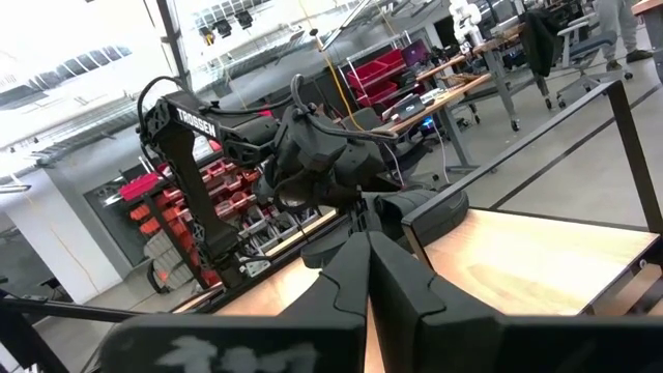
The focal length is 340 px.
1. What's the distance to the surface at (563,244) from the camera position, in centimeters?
around 31.2 cm
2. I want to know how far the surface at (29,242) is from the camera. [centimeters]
around 440.6 cm
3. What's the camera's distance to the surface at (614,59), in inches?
around 142.9 in
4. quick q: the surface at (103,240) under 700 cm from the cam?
yes
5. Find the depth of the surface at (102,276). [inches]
around 183.6 in
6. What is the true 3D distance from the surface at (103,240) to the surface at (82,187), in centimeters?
around 79.0 cm
